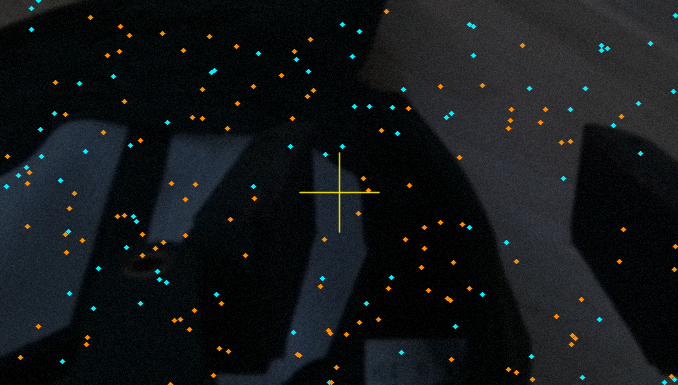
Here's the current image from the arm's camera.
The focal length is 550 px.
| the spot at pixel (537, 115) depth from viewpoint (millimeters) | 180 |
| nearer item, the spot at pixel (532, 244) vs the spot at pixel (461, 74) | spot at pixel (532, 244) |
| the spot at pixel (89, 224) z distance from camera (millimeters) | 174 |
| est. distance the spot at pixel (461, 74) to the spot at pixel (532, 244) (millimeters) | 69 |
